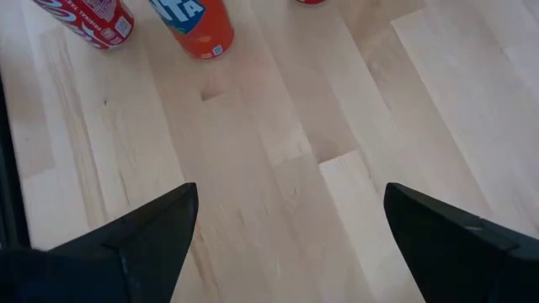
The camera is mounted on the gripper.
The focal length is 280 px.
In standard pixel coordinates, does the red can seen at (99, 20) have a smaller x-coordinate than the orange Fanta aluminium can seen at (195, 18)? yes
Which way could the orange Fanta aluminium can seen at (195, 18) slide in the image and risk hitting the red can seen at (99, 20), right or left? left
